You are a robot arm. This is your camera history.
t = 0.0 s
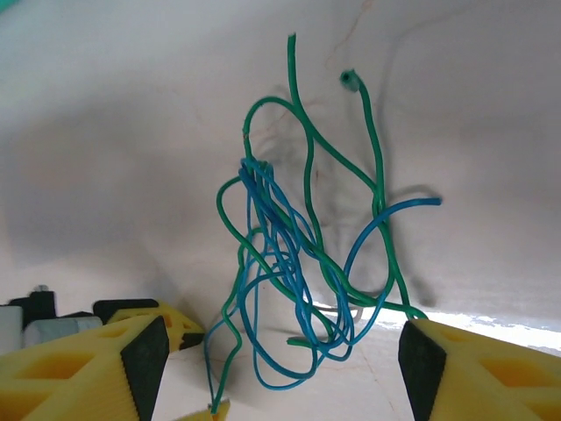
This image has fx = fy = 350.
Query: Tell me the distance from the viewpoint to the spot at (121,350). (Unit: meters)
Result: 0.071 metres
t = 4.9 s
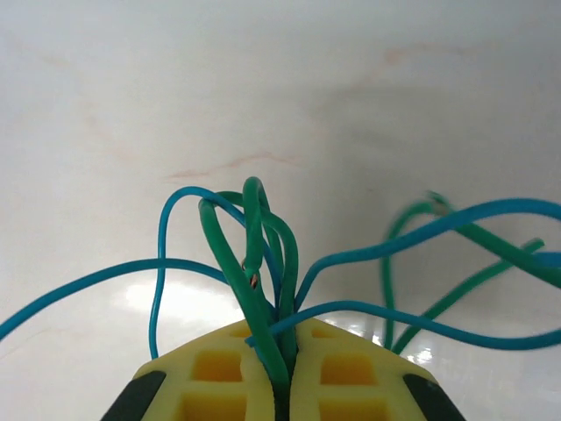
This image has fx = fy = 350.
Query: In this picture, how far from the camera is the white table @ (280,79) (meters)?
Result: 0.112 metres
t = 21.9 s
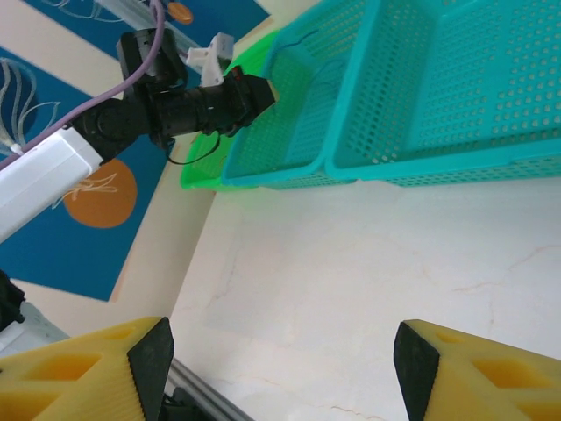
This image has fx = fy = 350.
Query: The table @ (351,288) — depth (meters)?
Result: 0.437 metres
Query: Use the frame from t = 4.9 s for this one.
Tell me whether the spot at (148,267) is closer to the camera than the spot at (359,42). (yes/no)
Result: No
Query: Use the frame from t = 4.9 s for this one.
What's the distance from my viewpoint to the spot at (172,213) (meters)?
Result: 0.126 metres
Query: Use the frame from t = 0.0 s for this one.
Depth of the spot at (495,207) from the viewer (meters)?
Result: 0.132 metres
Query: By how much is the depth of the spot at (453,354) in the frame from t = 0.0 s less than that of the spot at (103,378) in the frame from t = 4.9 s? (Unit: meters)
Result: 0.074 metres
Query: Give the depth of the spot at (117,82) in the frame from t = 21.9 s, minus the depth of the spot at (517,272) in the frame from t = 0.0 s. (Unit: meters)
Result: 0.660 metres
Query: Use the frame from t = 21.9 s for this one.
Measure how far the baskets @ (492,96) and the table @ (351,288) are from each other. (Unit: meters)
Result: 0.279 metres
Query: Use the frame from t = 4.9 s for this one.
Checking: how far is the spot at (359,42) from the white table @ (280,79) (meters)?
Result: 0.027 metres
